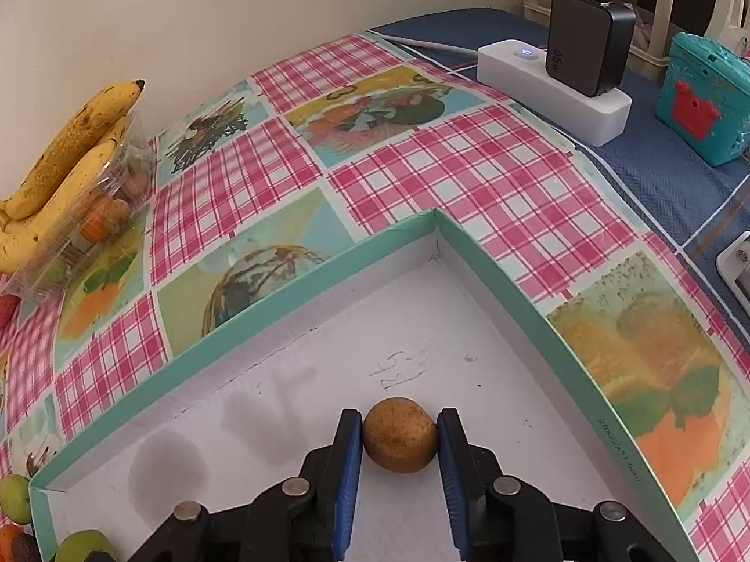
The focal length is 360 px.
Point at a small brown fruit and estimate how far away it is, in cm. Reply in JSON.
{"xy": [399, 442], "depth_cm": 10.7}
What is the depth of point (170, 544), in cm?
5.1
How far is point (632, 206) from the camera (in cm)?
15.7
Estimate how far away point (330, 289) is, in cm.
14.3
